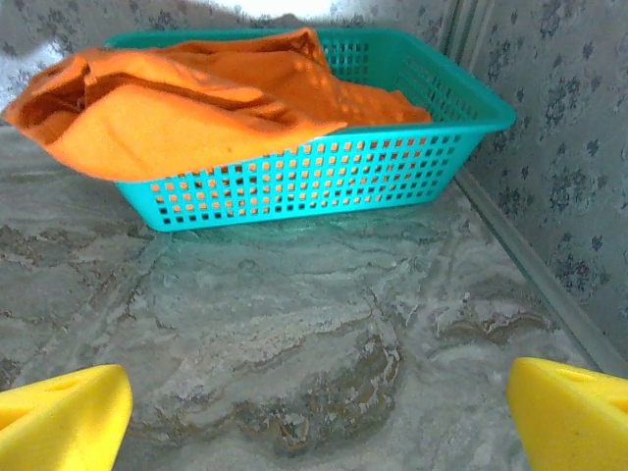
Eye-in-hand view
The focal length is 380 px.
Q1. How long is a straight line from the fingertips to the basket at (324, 182)? No need to be exact.
A1. About 24 cm.

